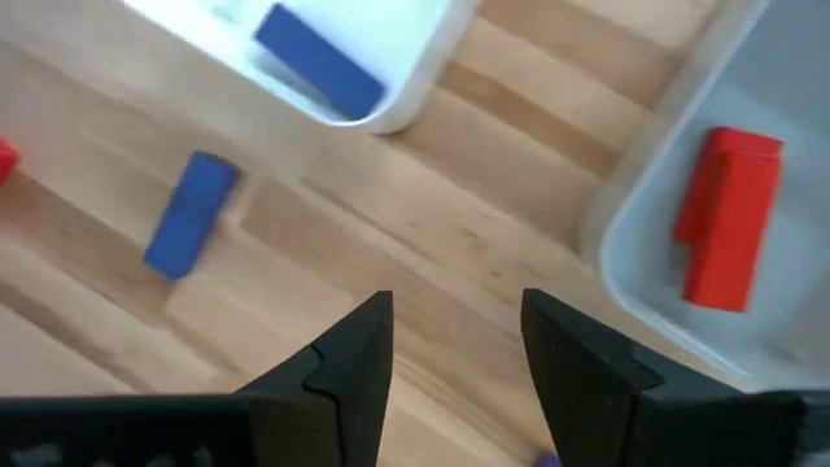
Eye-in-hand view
Suppose the red block at [726, 214] is rotated so it points at the purple block at [318, 59]. Does it then point left or right in the camera's view?
left

If you rotated the image a half turn, which side of the purple block at [318, 59] would the red block at [726, 214] be on, right or left?
left

